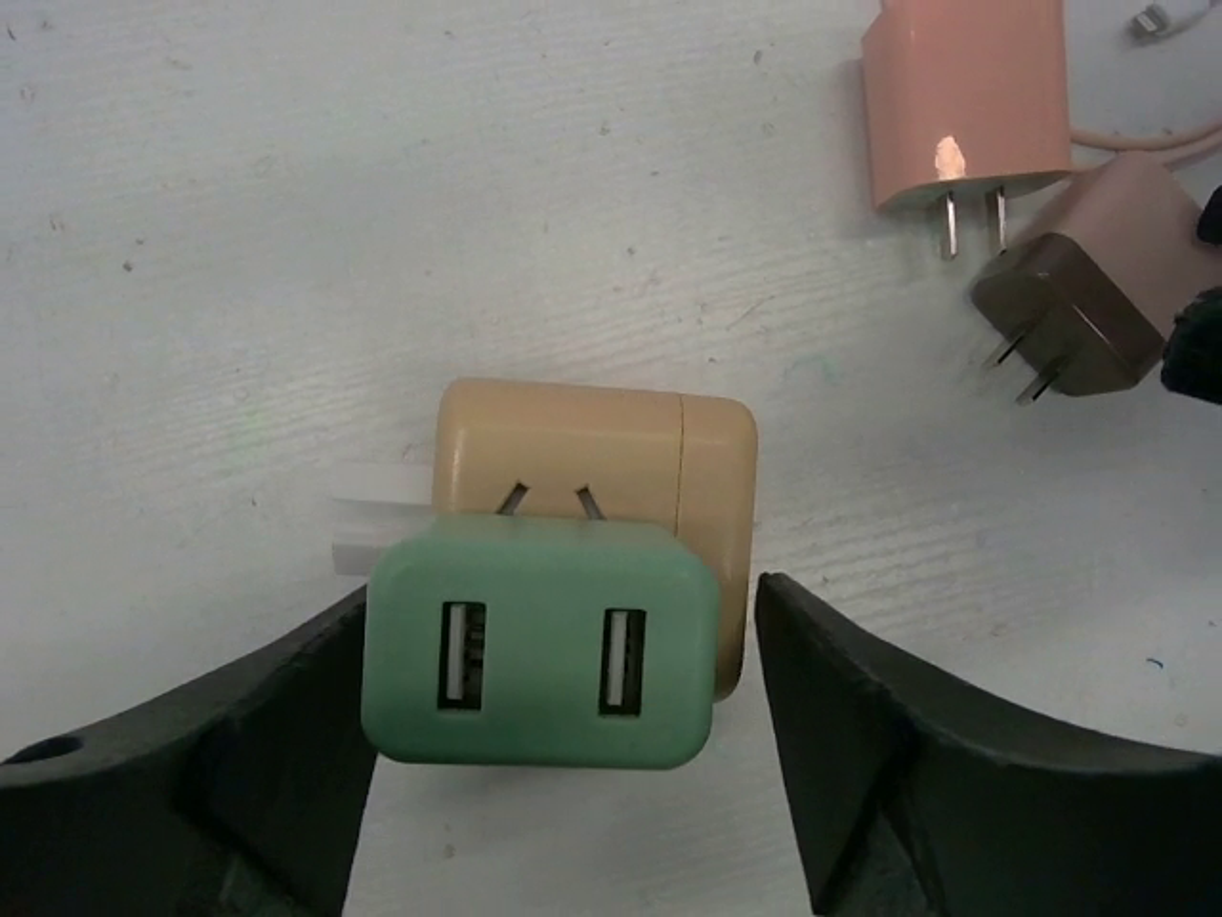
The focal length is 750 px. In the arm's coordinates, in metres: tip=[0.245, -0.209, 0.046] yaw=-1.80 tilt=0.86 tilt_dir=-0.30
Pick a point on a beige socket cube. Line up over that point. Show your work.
Beige socket cube: at (646, 457)
Where the gripper would land: (582, 587)
Error right in the picture: about 0.011 m
Error up in the picture: about 0.025 m
Picture right, in the arm's axes = (cos(yaw), sin(yaw)) = (cos(-1.80), sin(-1.80)) = (-0.227, -0.974)
Picture up, in the arm's axes = (-sin(yaw), cos(yaw)) = (0.974, -0.227)
Move = error right * picture right + error up * picture up = 0.011 * (-0.227, -0.974) + 0.025 * (0.974, -0.227) = (0.022, -0.016) m
Target = tip + move = (0.245, -0.209) + (0.022, -0.016) = (0.267, -0.225) m
Distance to move = sqrt(0.022^2 + (-0.016)^2) = 0.027 m
Already lined up (within 0.02 m)? 0.027 >= 0.02, so no
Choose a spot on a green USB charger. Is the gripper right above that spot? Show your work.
Green USB charger: at (531, 640)
Where the gripper would land: (582, 587)
Error right in the picture: about -0.008 m
Error up in the picture: about 0.003 m
Picture right, in the arm's axes = (cos(yaw), sin(yaw)) = (cos(-1.80), sin(-1.80)) = (-0.227, -0.974)
Picture up, in the arm's axes = (-sin(yaw), cos(yaw)) = (0.974, -0.227)
Move = error right * picture right + error up * picture up = -0.008 * (-0.227, -0.974) + 0.003 * (0.974, -0.227) = (0.005, 0.007) m
Target = tip + move = (0.245, -0.209) + (0.005, 0.007) = (0.250, -0.202) m
Distance to move = sqrt(0.005^2 + 0.007^2) = 0.009 m
Lined up (within 0.02 m)? 0.009 < 0.02, so yes
